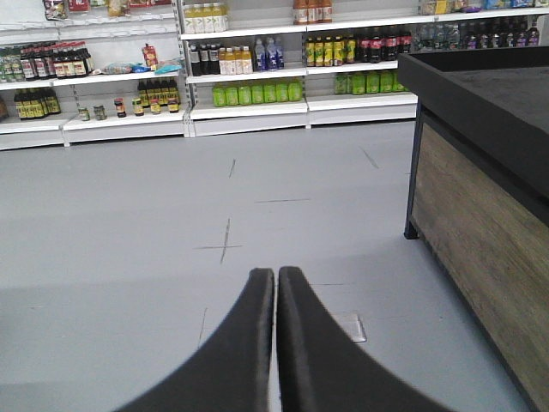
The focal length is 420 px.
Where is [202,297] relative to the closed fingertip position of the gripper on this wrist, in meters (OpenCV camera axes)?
(-0.254, 0.350, 1.440)

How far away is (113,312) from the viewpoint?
4.980ft

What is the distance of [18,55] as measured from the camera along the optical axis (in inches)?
124.46

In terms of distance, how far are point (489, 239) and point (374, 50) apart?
7.687ft

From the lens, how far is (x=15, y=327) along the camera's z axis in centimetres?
148.6

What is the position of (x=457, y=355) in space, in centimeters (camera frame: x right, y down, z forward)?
(55.7, 48.5, 128.2)

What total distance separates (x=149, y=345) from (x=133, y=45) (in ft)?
8.87

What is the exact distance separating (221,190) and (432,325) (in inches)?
52.95

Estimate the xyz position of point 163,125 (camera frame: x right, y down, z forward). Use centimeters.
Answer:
(-81.8, -51.5, 322.9)

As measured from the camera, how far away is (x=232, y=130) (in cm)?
327.4

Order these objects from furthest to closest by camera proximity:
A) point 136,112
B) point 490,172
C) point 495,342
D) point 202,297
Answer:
point 136,112 > point 202,297 > point 495,342 > point 490,172

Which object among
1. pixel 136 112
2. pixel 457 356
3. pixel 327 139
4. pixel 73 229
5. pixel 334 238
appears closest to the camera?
pixel 457 356

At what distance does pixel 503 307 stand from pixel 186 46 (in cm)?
289.5

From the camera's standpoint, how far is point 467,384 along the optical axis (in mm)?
1190

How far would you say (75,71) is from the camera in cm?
316.2

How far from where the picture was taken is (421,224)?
171.9cm

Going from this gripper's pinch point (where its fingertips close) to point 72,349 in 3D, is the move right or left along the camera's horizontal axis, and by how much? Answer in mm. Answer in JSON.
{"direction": "left", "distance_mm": 635}

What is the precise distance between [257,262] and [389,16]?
2.45m

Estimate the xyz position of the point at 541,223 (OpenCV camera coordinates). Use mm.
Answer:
(564, 62, 893)

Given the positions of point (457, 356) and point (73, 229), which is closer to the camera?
point (457, 356)

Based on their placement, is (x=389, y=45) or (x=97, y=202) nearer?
(x=97, y=202)

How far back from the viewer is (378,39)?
10.344ft

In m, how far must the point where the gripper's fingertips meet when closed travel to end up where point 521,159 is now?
0.91

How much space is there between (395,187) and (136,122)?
196.9 cm

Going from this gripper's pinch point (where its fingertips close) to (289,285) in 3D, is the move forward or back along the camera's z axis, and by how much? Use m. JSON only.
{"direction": "back", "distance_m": 0.018}

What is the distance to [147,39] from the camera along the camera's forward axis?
336.3cm

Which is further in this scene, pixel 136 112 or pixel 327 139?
pixel 136 112
